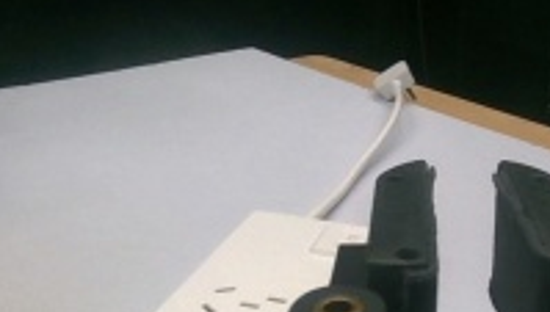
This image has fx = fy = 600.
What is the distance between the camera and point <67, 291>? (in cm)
31 centimeters
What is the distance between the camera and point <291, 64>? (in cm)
68 centimeters
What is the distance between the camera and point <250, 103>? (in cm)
56 centimeters
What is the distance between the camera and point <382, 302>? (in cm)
7 centimeters
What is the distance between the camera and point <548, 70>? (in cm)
157 centimeters
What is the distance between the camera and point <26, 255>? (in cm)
34 centimeters
